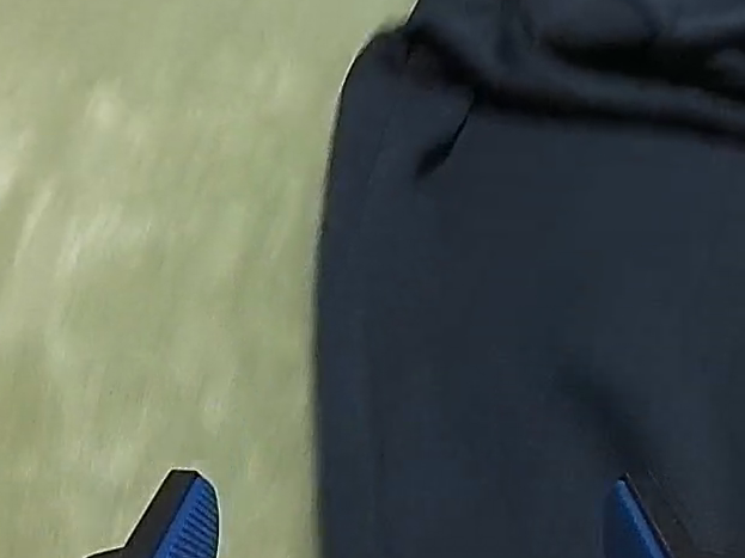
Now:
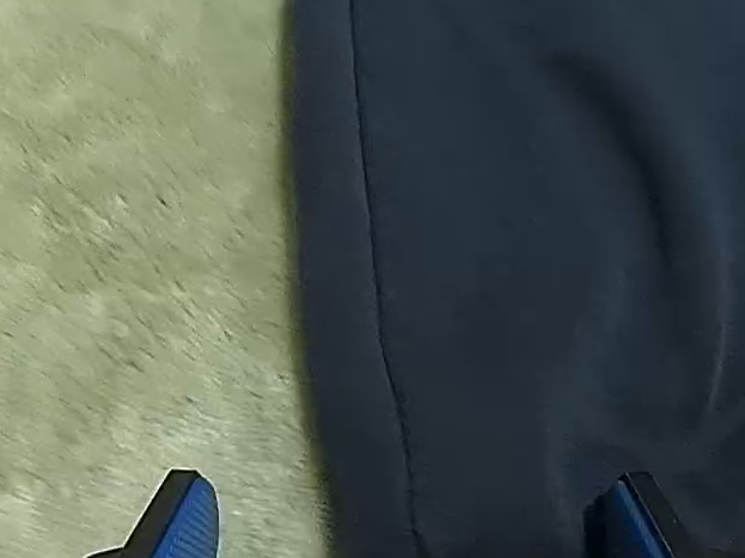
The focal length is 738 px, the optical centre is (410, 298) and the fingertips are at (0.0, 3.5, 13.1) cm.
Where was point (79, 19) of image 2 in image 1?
[124, 358]
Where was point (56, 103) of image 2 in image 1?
[107, 465]
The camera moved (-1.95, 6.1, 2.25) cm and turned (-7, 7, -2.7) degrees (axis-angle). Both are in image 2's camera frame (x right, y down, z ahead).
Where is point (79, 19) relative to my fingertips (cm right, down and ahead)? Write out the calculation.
Match in image 1: (124, 358)
Lens distortion: too large to triangulate
Depth by eye: about 16.5 cm
Right of the camera: about -8.4 cm
Down from the camera: about -7.1 cm
Offset = (right, down, depth) - fingertips = (-8.4, -7.1, 16.5) - (0.0, 3.5, 13.1) = (-8.4, -10.6, 3.4) cm
Would closing now pinch that exact spot? no
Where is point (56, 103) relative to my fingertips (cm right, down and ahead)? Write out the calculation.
Match in image 1: (107, 465)
Lens distortion: too large to triangulate
Depth by eye: about 14.9 cm
Right of the camera: about -8.0 cm
Down from the camera: about -4.4 cm
Offset = (right, down, depth) - fingertips = (-8.0, -4.4, 14.9) - (0.0, 3.5, 13.1) = (-8.0, -7.9, 1.8) cm
Would closing now pinch that exact spot? no
